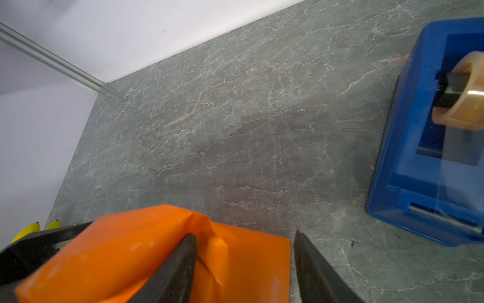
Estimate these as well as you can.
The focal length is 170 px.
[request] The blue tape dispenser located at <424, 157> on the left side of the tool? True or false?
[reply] False.
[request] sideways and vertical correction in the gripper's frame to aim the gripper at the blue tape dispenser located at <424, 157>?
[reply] Right 5.1in / up 1.0in.
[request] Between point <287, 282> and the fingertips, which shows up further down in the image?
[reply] Point <287, 282>.
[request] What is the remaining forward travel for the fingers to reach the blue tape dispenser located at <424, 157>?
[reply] Roughly 1.7in.
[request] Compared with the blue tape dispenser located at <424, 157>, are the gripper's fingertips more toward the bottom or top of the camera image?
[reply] Bottom.
